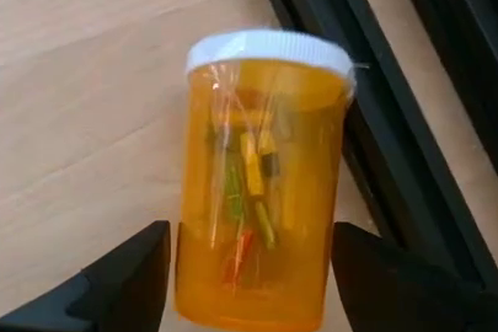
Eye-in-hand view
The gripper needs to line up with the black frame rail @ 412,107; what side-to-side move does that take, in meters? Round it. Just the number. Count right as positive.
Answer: 0.05
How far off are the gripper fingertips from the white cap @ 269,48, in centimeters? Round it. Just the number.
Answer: 5
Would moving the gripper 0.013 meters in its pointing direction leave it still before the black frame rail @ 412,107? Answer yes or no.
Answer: Yes.
